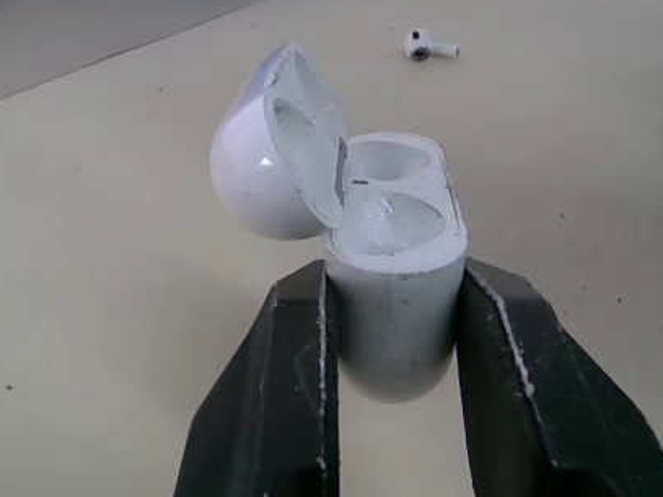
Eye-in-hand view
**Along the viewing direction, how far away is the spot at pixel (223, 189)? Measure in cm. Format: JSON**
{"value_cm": 8.3}

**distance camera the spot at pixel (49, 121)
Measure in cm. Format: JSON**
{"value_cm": 26.5}

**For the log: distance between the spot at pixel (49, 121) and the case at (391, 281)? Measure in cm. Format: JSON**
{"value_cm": 23.0}

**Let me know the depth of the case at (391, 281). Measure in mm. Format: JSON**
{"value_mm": 81}

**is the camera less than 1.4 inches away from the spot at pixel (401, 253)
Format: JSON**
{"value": false}

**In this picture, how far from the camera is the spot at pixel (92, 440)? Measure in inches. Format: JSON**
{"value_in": 5.9}

